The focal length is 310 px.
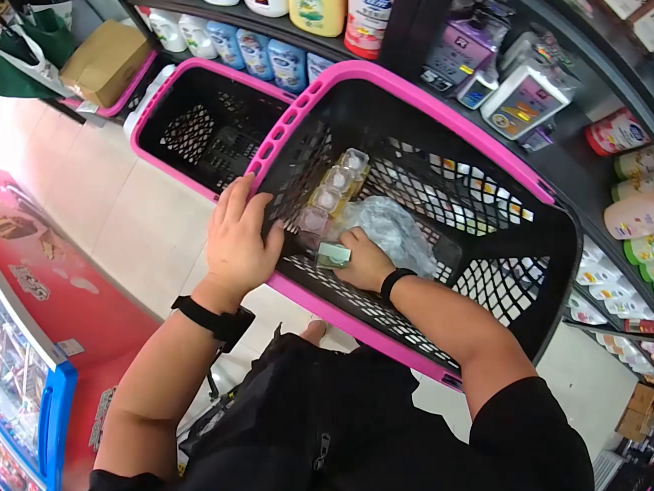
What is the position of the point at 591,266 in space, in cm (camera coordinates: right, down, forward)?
(85.4, 7.3, 71.9)

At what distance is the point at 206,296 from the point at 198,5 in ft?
2.419

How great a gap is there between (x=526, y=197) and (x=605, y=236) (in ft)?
1.045

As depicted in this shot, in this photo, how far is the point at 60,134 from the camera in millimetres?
1160

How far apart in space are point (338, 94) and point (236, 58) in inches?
20.60

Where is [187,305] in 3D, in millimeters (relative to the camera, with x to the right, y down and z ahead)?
(-171, 75, 348)

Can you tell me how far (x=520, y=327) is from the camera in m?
0.502

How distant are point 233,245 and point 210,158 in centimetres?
102.9

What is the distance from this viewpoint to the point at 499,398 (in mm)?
257

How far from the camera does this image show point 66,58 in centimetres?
65.8

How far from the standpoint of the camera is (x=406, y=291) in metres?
0.469

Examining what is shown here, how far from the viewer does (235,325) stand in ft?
1.301

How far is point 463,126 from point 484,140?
0.042m

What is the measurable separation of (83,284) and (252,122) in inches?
37.41

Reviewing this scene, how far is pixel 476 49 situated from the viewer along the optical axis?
1.207 ft

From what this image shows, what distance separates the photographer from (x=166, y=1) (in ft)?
1.891

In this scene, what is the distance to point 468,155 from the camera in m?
0.479

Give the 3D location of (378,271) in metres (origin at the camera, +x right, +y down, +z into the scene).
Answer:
(0.086, 0.044, 0.517)
